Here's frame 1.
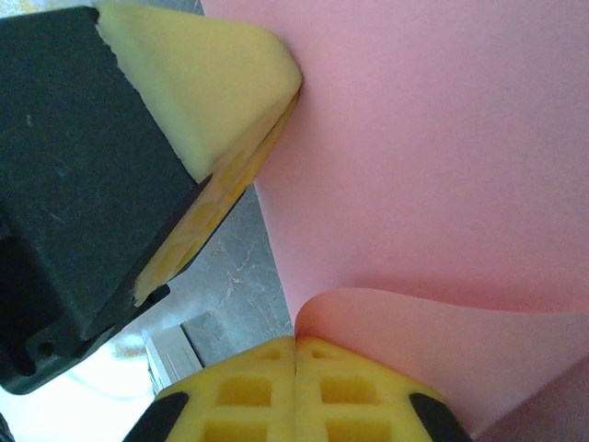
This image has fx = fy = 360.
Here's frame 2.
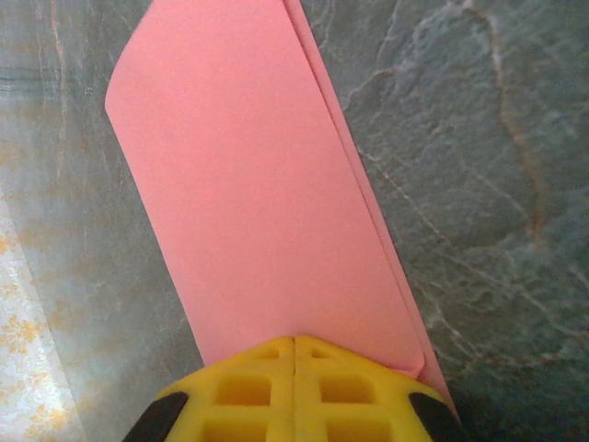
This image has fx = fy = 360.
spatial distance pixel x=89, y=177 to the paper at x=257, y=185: 143 mm
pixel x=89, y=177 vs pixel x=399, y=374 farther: pixel x=89, y=177
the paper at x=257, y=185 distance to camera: 89 mm
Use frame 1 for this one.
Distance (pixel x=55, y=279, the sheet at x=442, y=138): 69 mm
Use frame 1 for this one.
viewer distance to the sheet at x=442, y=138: 58 mm
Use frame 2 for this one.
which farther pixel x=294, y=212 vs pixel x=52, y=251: pixel x=52, y=251
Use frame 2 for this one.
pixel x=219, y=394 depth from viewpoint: 68 mm
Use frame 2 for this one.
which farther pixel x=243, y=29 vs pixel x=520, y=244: pixel x=243, y=29
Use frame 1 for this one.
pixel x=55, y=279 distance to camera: 61 mm
